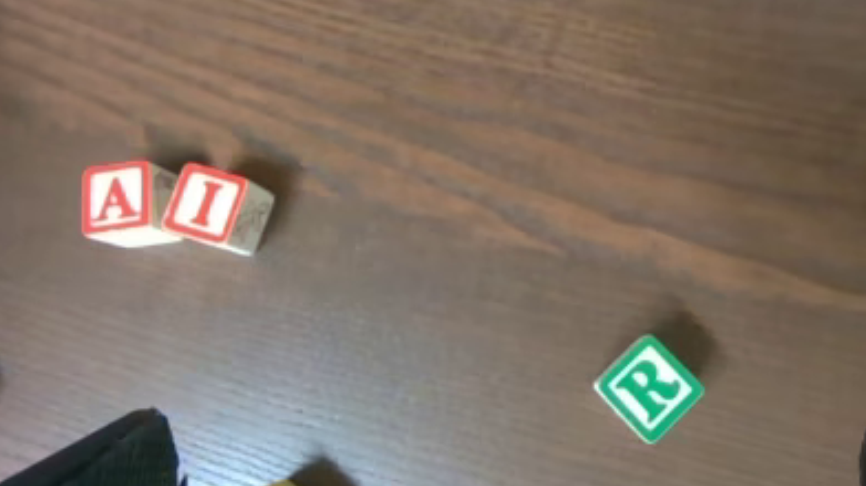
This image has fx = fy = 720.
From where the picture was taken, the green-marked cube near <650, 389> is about 26.9 cm away.
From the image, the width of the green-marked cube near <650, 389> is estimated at 3.1 cm.
